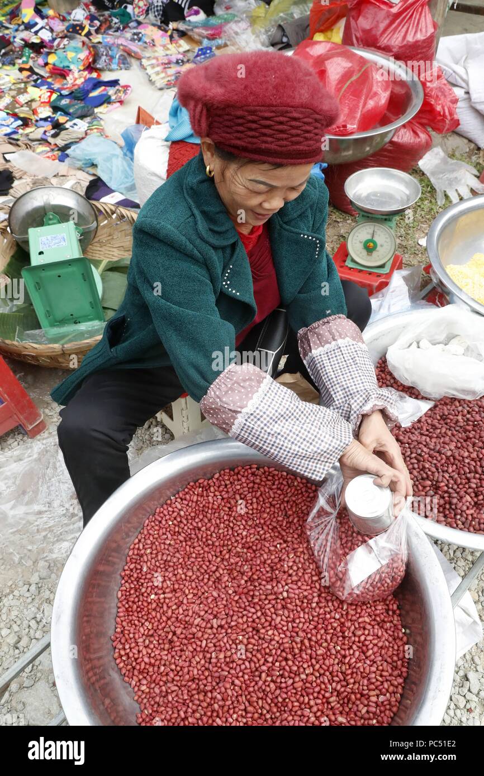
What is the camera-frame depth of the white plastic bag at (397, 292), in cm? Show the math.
Edges: (369, 323), (432, 304)
Physical size across the line of sight ≈ 32.5 cm
Size in pixels = √((432 − 369)² + (323 − 304)²) = 66 px
Focal length ≈ 550 px
Distance from the camera = focal length × physical size ÷ size in pixels = 550 × 32.5 ÷ 66 = 270.8 cm
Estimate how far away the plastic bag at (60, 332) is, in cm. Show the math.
Edges: (15, 338), (103, 330)
Physical size across the line of sight ≈ 39.4 cm
Size in pixels = √((103 − 15)² + (338 − 330)²) = 88 px
Distance from the camera = focal length × physical size ÷ size in pixels = 550 × 39.4 ÷ 88 = 246.2 cm
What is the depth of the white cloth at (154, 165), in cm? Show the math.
Edges: (151, 126), (143, 204)
Physical size across the line of sight ≈ 34.9 cm
Size in pixels = √((151 − 143)² + (204 − 126)²) = 78 px
Distance from the camera = focal length × physical size ÷ size in pixels = 550 × 34.9 ÷ 78 = 246.1 cm
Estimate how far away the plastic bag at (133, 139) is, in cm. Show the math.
Edges: (143, 125), (130, 159)
Physical size across the line of sight ≈ 22.5 cm
Size in pixels = √((143 − 130)² + (159 − 125)²) = 36 px
Distance from the camera = focal length × physical size ÷ size in pixels = 550 × 22.5 ÷ 36 = 343.8 cm
